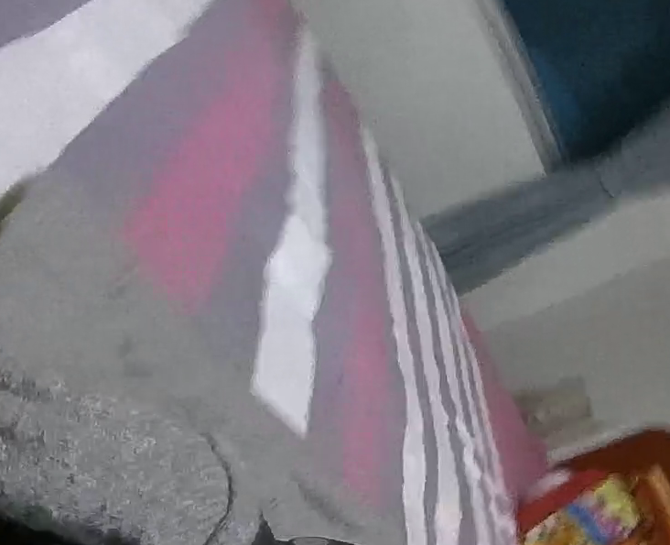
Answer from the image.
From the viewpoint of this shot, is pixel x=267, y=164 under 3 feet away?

Yes.

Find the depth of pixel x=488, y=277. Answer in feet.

7.5 feet.

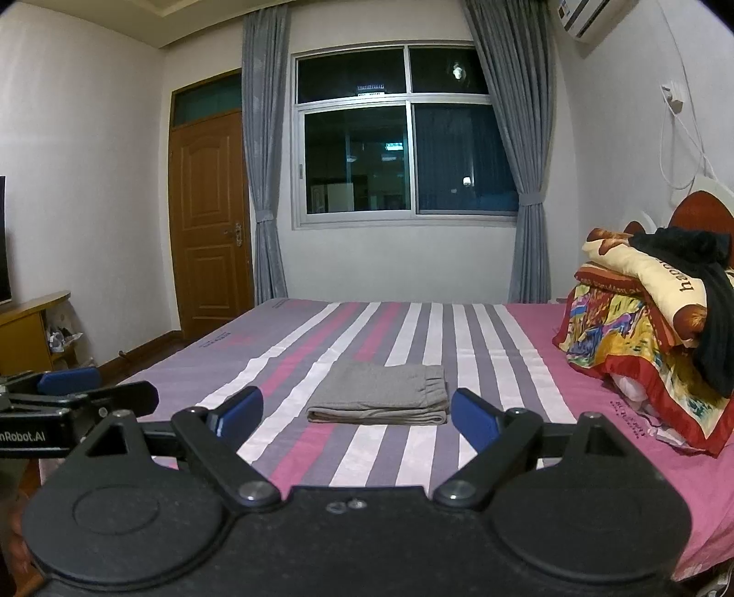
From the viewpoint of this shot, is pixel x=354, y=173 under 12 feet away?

Yes.

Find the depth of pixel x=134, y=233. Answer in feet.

7.3 feet.

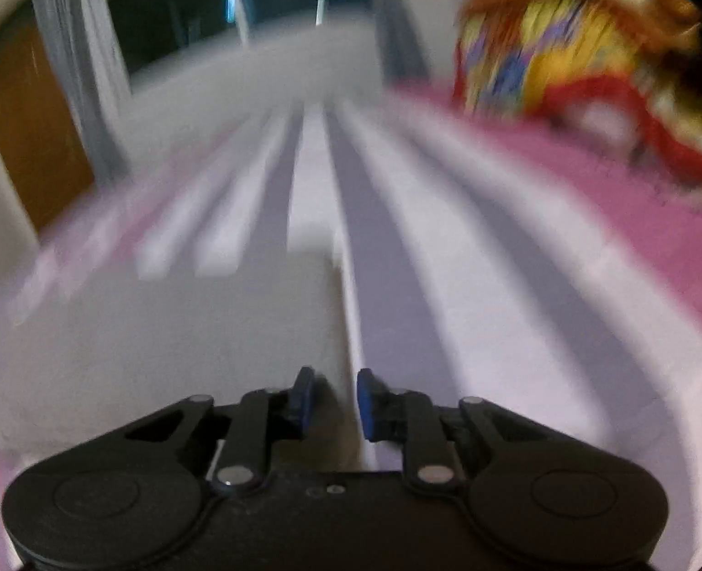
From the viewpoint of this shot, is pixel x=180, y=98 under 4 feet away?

No.

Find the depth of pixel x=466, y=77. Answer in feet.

2.3 feet.

